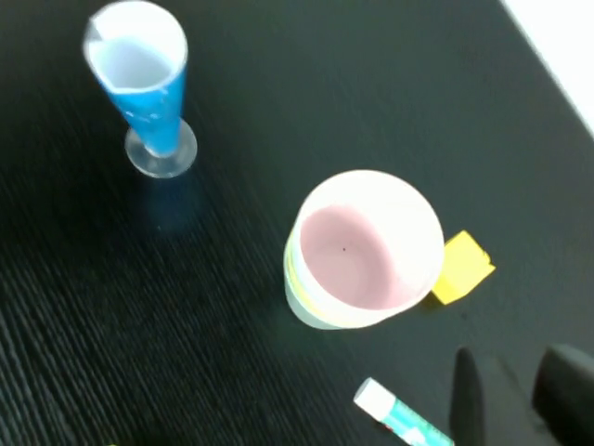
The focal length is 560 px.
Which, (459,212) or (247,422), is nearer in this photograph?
(247,422)

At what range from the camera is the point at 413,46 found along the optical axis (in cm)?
49.2

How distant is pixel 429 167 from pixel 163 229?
219mm

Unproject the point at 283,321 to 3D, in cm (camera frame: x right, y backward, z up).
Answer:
(-0.4, -40.0, -6.6)

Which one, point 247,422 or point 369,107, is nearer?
point 247,422

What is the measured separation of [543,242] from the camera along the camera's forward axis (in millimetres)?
456

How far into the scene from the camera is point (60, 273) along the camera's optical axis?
0.389 m

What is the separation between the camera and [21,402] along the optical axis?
36.1 cm

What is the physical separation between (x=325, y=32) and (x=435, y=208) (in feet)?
0.586

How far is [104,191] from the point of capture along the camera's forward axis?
411 millimetres

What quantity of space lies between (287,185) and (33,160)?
186 millimetres

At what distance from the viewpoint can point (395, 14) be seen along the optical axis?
0.501m

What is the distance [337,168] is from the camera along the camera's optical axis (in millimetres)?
444

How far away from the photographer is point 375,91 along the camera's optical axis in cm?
47.2

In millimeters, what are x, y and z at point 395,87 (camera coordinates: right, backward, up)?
(90, -476, 120)

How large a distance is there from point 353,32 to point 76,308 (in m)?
0.318

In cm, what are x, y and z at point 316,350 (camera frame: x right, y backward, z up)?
(1.9, -39.7, -8.6)

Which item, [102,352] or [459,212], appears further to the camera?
[459,212]

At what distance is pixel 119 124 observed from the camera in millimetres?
429

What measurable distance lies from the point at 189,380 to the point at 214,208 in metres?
0.125

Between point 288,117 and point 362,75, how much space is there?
0.255 ft
